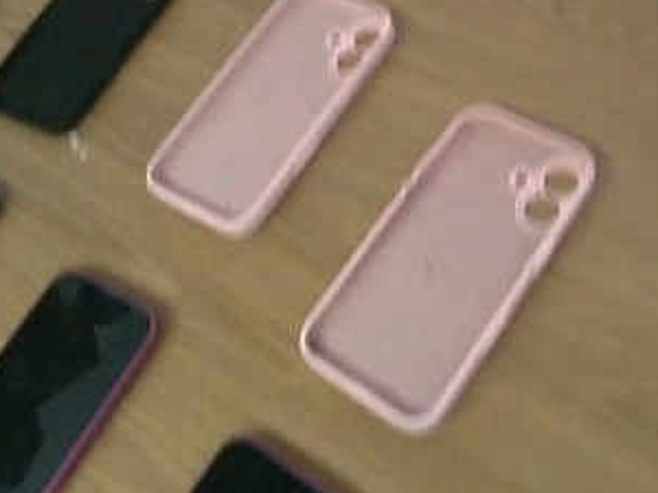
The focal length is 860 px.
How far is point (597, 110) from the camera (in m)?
0.424
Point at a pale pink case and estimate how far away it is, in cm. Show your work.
Position in the image: (406, 323)
Endpoints: (354, 398), (541, 128)
Size in pixels = sqrt((541 - 354)^2 + (398 - 128)^2) = 328 px
Actual size: about 15.7 cm
Distance from the camera = focal length * actual size / size in pixels = 860 * 15.7 / 328 = 41.2 cm
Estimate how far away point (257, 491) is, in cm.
35.3
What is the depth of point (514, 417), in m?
0.353
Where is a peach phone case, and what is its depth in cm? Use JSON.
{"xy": [255, 125], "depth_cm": 46.4}
